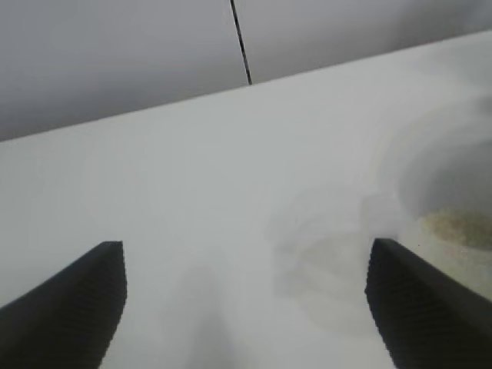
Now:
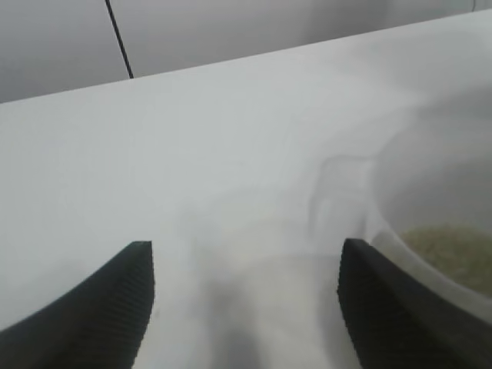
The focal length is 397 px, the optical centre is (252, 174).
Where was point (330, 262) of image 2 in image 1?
[405, 200]
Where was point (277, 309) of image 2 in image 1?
[369, 226]
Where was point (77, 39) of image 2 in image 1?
[213, 55]
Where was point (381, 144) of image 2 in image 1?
[448, 122]
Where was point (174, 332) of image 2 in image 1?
[303, 237]
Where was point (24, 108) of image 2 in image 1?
[181, 105]
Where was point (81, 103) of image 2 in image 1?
[220, 101]
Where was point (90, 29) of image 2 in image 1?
[223, 47]
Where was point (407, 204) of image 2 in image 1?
[465, 164]
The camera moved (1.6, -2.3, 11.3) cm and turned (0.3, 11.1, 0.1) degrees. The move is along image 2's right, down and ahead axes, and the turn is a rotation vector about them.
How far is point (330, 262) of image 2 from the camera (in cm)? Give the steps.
Same point in image 1: (405, 200)
Lens distortion: small
Corrected for the turn = (405, 200) rotated by (-0.3, -11.1, -0.1) degrees = (322, 200)
Disparity in y = 200 - 262 = -62 px
Pixels from centre = 200 - 174 = 26 px
Depth = (focal length * move down - pixels from centre * move ahead) / disparity = (397 * (-2.3) - 26 * 11.3) / (-62) = (-913.1 - 293.8) / (-62) = -1206.9 / (-62) = 19.5 cm
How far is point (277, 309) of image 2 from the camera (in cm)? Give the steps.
Same point in image 1: (369, 226)
Lens distortion: small
Corrected for the turn = (369, 226) rotated by (-0.3, -11.1, -0.1) degrees = (289, 226)
Disparity in y = 226 - 309 = -83 px
Pixels from centre = 226 - 174 = 52 px
Depth = (focal length * move down - pixels from centre * move ahead) / disparity = (397 * (-2.3) - 52 * 11.3) / (-83) = (-913.1 - 587.6) / (-83) = -1500.7 / (-83) = 18.1 cm
